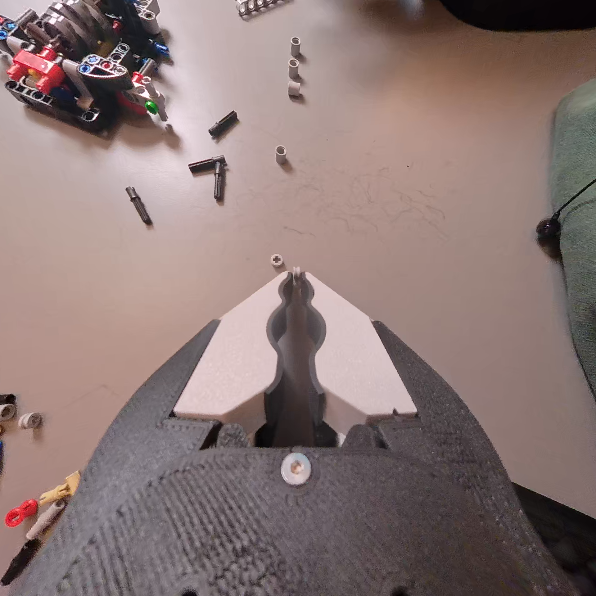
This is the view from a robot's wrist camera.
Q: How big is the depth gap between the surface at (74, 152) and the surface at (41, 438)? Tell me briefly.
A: Just about 0.030 m.
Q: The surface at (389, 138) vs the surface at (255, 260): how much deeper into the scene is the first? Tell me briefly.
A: 0.029 m behind.
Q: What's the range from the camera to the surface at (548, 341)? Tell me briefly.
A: 0.167 m.
